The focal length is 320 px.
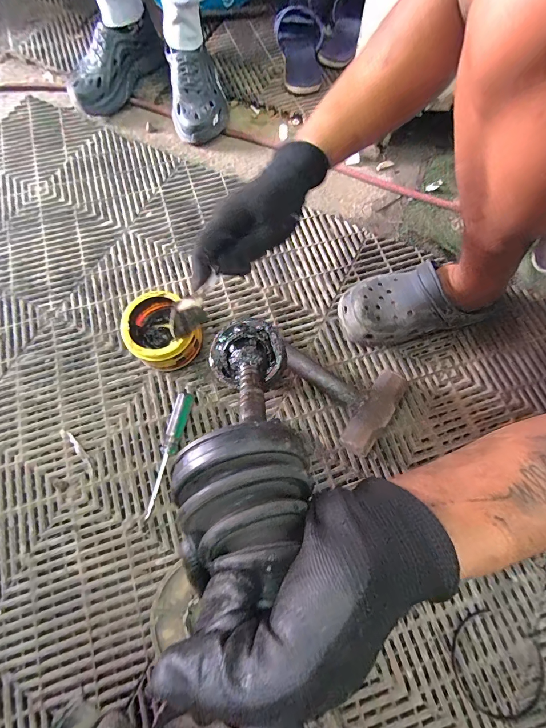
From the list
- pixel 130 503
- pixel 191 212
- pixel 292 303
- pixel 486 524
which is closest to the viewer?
pixel 486 524

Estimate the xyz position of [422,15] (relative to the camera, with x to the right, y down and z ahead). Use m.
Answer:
(0.127, -0.297, 0.275)

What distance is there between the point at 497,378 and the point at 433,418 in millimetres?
122

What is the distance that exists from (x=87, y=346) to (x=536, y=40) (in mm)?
566

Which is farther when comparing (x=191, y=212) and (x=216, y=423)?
(x=191, y=212)

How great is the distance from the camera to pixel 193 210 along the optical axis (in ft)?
1.98

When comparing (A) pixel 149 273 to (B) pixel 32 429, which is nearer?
(B) pixel 32 429

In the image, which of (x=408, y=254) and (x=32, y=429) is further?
(x=408, y=254)

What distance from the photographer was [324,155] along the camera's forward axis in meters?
0.32

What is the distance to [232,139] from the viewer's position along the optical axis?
2.188 feet

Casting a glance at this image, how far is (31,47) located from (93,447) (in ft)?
2.97

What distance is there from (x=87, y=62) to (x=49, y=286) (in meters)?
0.47

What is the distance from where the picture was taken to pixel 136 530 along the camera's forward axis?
42.5cm

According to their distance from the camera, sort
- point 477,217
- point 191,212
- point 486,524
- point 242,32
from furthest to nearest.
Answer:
point 242,32 → point 191,212 → point 477,217 → point 486,524

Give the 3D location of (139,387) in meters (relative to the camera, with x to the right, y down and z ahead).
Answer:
(-0.204, 0.036, 0.493)

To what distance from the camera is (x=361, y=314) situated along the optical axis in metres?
0.46

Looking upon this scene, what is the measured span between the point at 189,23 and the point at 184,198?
310mm

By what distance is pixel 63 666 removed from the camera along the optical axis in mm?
377

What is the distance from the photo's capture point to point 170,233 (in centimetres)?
58.5

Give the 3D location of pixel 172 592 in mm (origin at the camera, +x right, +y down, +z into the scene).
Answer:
(-125, 282, 399)

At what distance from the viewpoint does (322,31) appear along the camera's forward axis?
27.86 inches

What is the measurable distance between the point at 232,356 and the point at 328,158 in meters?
0.22

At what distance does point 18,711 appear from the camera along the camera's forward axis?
363 millimetres
